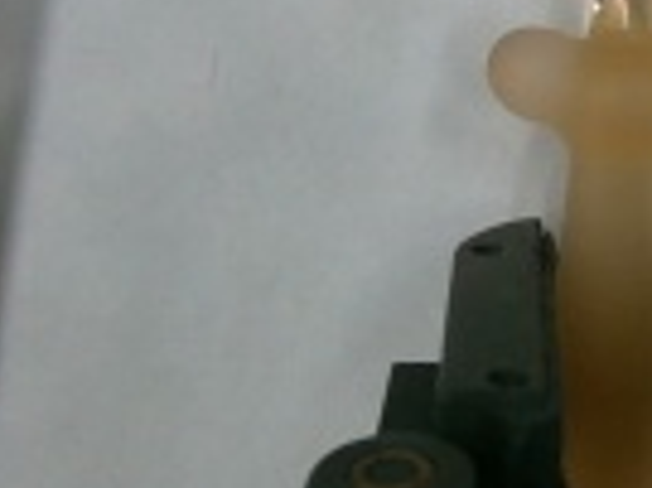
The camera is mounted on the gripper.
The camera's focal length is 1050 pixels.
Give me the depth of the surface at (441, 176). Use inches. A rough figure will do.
Approx. 4 in
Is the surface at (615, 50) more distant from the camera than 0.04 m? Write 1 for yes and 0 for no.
1
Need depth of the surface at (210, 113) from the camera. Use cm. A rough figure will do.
Approx. 12 cm
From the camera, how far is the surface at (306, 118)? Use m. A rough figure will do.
Approx. 0.12 m
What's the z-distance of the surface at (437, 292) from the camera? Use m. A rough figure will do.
Approx. 0.11 m
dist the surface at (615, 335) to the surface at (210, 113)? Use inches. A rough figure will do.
Approx. 2 in
